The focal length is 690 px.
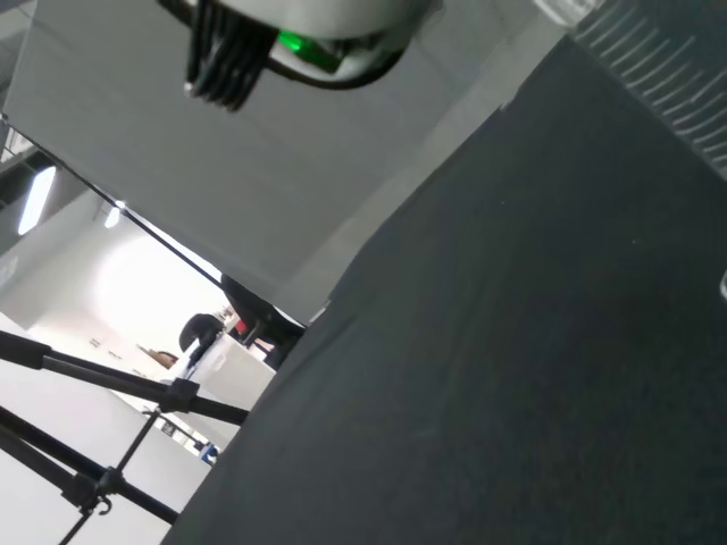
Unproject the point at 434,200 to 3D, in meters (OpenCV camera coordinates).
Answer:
(0.070, -0.076, 0.717)

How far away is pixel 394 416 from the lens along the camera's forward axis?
0.330 metres

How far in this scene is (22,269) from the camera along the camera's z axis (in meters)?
6.841

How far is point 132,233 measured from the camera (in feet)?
23.926

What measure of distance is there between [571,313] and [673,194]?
2.12 inches

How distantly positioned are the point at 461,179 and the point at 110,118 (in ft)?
4.083

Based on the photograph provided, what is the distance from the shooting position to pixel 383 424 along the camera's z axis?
1.101ft

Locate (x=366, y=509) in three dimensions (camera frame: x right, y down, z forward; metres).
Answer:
(0.000, 0.095, 0.279)

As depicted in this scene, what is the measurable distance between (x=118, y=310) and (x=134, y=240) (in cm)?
76.6

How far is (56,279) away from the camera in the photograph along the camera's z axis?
22.722ft

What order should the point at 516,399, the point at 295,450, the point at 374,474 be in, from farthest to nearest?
the point at 295,450 → the point at 374,474 → the point at 516,399

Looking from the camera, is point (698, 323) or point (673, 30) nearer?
point (673, 30)

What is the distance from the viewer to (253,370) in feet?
9.507

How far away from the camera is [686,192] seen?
9.21 inches

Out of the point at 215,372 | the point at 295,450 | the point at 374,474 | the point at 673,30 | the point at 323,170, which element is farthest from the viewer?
the point at 215,372

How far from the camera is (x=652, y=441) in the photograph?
0.522ft

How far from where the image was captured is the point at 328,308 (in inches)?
33.43

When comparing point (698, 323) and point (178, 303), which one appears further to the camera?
point (178, 303)

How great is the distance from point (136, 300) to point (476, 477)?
7302mm

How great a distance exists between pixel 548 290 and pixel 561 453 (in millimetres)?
102

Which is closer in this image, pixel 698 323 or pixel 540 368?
pixel 698 323

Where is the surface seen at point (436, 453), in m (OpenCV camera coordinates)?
(0.026, 0.067, 0.256)

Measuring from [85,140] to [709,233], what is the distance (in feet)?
5.706
